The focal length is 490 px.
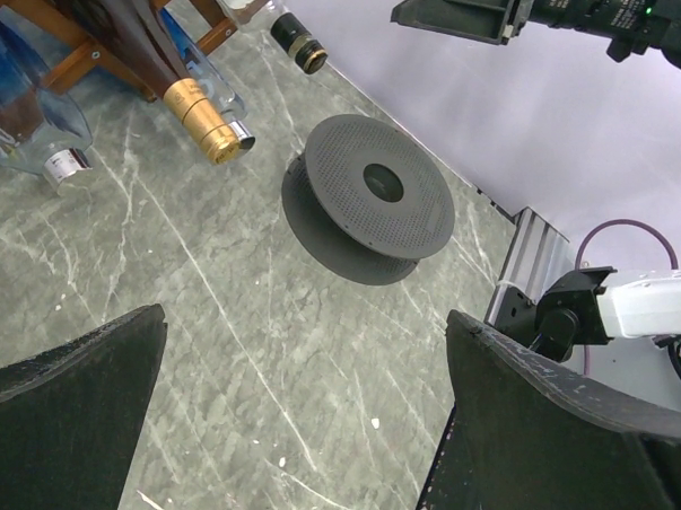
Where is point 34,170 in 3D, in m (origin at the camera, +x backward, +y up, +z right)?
(-0.376, 0.067, -0.242)

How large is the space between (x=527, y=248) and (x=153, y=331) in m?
0.70

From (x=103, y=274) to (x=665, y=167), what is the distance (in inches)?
28.36

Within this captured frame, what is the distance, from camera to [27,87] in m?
0.36

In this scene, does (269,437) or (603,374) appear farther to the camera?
(603,374)

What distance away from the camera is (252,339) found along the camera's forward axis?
458 mm

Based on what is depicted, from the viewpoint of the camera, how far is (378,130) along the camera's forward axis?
1.978ft

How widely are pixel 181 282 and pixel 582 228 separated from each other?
0.64m

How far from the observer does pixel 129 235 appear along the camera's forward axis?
448 millimetres

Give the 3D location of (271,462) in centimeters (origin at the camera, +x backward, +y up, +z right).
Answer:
(-41.1, -17.7, -5.9)

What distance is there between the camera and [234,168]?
55.1 centimetres

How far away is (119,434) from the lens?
11.4 centimetres

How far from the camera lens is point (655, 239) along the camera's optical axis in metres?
0.75

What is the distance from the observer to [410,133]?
79.2 cm

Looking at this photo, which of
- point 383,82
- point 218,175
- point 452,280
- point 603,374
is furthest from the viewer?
point 383,82

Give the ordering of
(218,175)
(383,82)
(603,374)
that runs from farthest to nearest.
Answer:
(383,82) > (603,374) > (218,175)

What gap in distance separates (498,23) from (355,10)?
0.41 m

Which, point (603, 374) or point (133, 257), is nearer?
point (133, 257)

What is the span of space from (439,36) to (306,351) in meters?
0.49

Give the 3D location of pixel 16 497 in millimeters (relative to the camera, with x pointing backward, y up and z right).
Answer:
(-75, -39, -52)

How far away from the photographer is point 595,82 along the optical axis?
655mm

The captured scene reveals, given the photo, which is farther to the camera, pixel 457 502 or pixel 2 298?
pixel 457 502

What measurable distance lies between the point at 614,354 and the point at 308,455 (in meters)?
0.53
